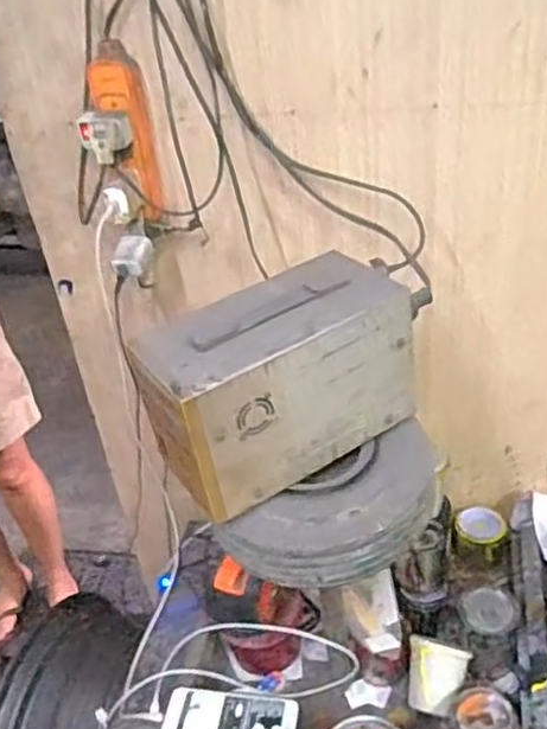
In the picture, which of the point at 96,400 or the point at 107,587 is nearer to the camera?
the point at 96,400

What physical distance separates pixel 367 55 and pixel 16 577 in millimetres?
1506

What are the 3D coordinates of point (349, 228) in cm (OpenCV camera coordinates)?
(9.4, -16.8, 90.9)

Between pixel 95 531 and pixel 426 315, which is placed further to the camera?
pixel 95 531

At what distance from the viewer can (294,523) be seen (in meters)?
0.71

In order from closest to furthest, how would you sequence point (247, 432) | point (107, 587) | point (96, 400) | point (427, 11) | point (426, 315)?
point (247, 432) → point (427, 11) → point (426, 315) → point (96, 400) → point (107, 587)

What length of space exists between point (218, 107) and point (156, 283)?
0.26 meters

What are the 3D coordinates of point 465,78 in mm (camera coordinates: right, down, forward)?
(207, -307, 792)

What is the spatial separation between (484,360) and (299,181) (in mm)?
339

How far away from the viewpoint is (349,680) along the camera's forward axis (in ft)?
3.22

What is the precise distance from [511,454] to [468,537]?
144 mm

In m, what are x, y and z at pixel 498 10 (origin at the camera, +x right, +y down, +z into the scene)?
(0.229, -0.360, 0.748)

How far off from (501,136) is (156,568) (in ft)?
3.09

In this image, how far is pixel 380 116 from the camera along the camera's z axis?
0.84m

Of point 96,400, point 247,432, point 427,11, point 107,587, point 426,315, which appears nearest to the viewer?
point 247,432

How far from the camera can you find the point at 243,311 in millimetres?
702

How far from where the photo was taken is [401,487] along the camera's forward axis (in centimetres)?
70.3

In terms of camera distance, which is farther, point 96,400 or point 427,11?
point 96,400

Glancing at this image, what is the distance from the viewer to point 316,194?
0.89 metres

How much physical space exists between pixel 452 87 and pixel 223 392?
17.18 inches

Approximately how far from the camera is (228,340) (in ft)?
2.18

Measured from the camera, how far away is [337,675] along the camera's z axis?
996 millimetres

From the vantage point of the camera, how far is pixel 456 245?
89.9 cm
